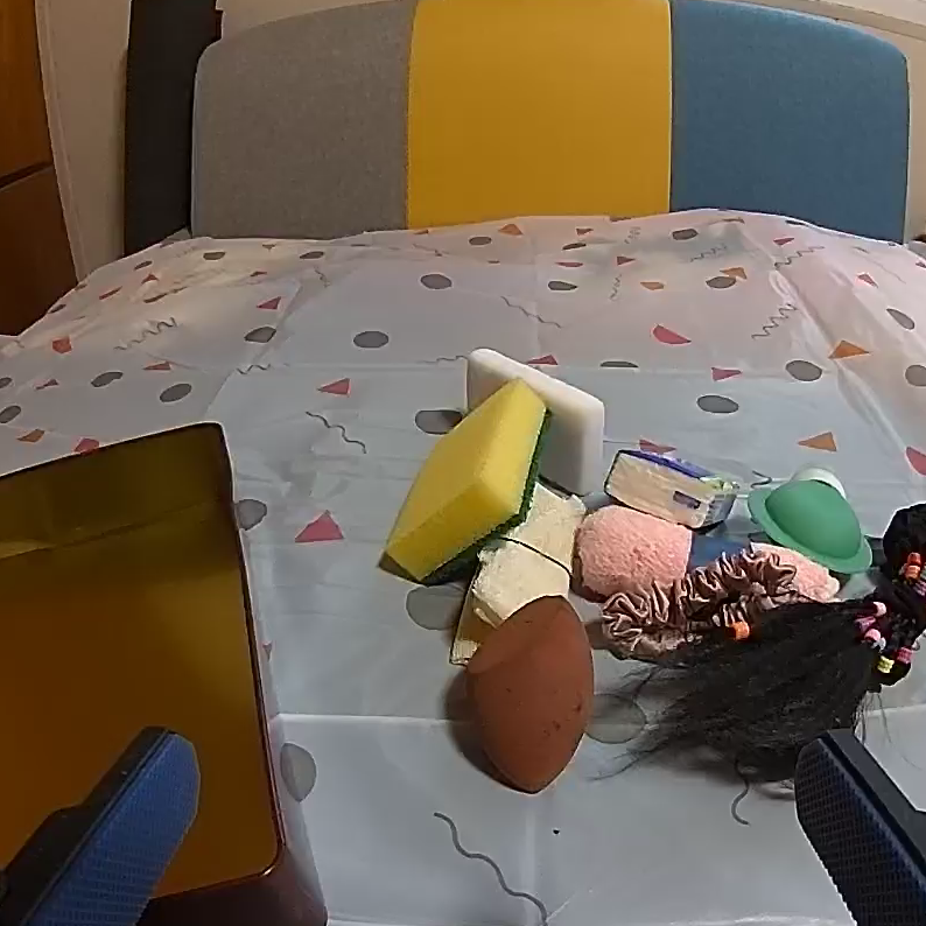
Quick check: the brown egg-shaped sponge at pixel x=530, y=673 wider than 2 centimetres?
Yes.
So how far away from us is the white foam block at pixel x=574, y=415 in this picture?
Roughly 38.3 centimetres.
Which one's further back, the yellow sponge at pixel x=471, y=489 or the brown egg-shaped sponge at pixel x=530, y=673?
The yellow sponge.
